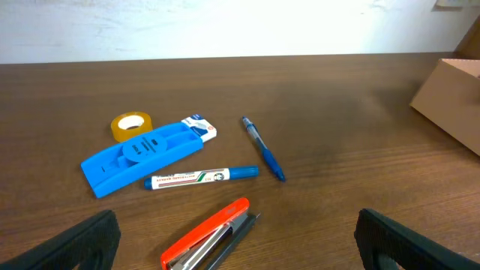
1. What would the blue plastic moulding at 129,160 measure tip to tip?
Best guess, 173 millimetres.
